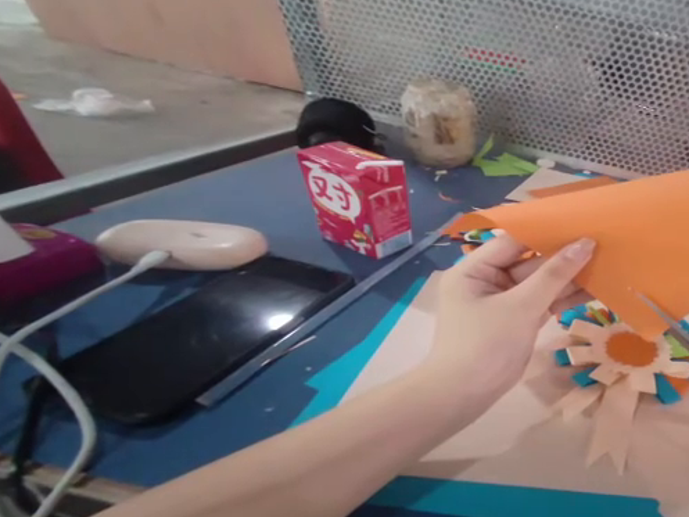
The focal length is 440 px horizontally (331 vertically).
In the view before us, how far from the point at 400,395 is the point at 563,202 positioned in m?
0.140

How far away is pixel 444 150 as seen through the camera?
58.2 cm

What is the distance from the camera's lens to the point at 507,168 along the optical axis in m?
0.591

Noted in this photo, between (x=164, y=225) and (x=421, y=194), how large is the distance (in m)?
0.222

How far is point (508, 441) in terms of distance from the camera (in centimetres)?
24.1

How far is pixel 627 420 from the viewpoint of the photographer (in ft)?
0.749

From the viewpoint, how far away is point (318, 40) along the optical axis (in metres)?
0.711

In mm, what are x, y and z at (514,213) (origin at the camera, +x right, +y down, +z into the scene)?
(75, -32, 218)

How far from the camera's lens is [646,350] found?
266 mm

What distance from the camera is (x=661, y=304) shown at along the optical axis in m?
0.183

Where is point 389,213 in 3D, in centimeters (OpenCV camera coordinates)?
(3.2, -5.0, 40.5)

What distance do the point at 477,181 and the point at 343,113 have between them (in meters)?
0.169

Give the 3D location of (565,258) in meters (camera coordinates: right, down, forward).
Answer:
(0.095, -0.001, 0.199)

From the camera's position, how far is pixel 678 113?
847mm

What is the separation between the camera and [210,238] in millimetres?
439
